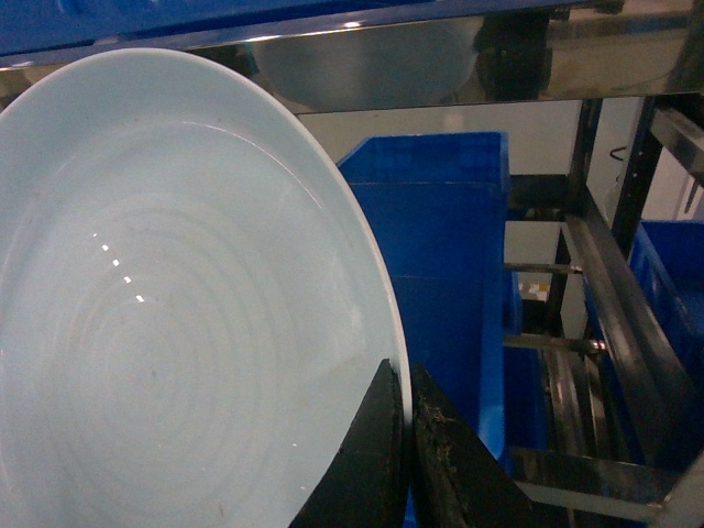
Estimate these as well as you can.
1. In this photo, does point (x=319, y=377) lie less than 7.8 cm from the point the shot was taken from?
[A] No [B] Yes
A
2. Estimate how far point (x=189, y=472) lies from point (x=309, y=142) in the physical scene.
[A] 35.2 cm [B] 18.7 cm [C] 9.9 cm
C
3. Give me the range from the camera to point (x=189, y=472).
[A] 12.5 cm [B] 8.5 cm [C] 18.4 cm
A
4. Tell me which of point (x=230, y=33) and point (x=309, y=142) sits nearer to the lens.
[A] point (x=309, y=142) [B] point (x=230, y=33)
A
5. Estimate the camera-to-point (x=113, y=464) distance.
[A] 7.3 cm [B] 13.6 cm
B
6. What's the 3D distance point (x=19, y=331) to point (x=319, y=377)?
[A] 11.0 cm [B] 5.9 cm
A
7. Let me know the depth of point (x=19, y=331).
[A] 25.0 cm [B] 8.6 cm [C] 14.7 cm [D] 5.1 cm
C
